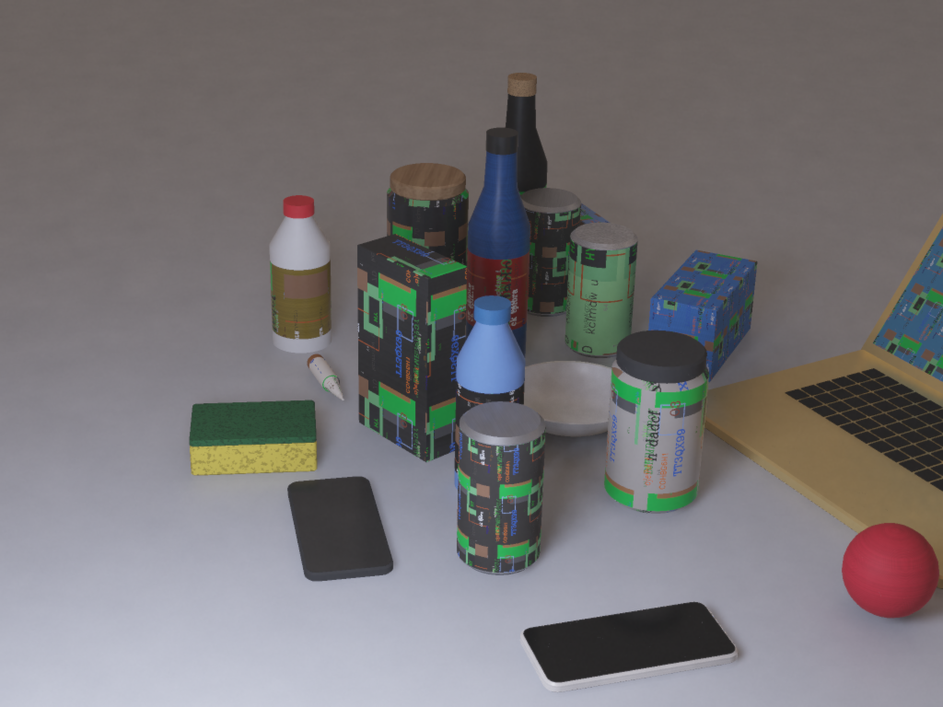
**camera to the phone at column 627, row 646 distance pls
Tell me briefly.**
Maybe 3.8 feet.

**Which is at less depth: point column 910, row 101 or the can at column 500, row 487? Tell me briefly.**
Pretty sure it's the can at column 500, row 487.

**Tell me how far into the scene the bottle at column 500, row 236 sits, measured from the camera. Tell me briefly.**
I'd say 5.0 feet.

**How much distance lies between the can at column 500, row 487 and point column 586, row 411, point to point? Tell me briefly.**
That's roughly 1.0 feet.

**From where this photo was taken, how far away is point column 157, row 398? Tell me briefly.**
Looks like 5.0 feet.

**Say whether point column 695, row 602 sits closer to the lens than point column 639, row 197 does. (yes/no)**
yes

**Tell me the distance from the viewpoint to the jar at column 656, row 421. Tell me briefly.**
I'd say 4.3 feet.

